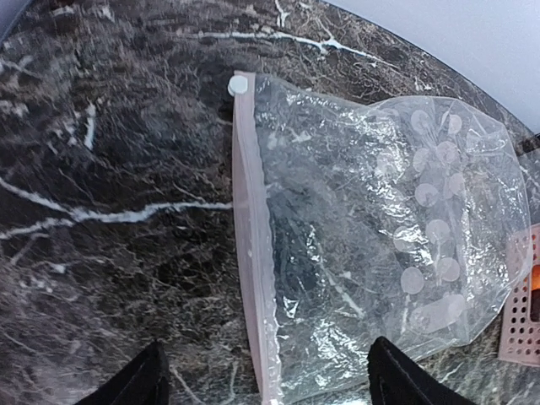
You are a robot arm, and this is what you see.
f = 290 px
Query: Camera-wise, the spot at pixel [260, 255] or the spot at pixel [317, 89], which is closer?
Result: The spot at pixel [260, 255].
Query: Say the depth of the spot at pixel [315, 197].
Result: 23.9 centimeters.
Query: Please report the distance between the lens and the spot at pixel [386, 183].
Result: 27.0 centimeters.
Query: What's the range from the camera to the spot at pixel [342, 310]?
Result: 22.2 centimeters.
